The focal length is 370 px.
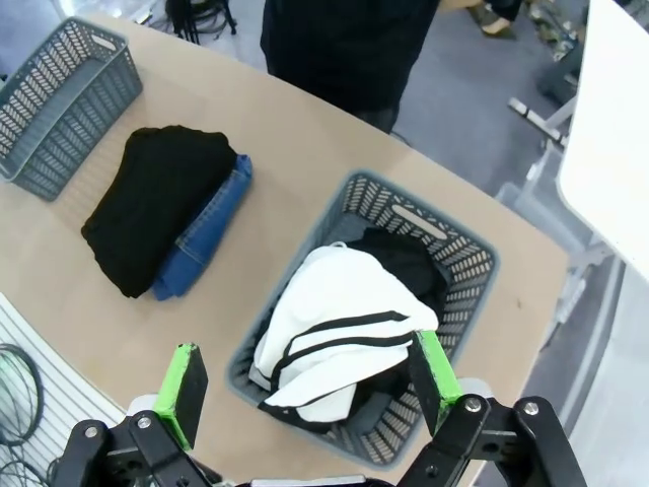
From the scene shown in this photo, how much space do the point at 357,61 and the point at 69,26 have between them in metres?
0.57

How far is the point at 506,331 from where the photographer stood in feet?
1.76

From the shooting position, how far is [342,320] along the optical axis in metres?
0.36

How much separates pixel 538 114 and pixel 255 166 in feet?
6.10

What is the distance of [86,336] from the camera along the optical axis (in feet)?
1.58

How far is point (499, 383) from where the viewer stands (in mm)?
517

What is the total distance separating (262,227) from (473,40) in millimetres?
2011

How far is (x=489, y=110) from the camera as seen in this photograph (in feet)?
5.52

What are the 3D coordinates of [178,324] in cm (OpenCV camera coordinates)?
(-21.0, 10.5, 50.2)

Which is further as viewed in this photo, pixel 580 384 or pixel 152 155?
pixel 580 384

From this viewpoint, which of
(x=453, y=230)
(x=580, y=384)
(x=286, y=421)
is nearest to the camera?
(x=286, y=421)

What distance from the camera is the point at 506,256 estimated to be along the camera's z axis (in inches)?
22.25

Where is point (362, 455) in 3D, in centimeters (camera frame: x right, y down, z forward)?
(4.5, 23.7, 38.5)

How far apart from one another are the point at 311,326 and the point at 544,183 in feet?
5.26

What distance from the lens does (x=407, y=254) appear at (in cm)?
47.6

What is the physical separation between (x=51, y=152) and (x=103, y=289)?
23.9cm

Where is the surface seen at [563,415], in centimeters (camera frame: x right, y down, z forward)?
(112.5, 76.7, 135.0)

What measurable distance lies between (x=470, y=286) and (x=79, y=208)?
62.5 centimetres

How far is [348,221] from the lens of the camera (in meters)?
0.55

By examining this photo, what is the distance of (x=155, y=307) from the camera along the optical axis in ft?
1.65

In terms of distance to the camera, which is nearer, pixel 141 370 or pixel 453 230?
pixel 453 230

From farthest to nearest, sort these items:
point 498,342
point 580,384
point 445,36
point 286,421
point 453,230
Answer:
point 445,36 > point 580,384 > point 498,342 > point 453,230 > point 286,421

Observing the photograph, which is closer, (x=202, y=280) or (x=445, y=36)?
(x=202, y=280)
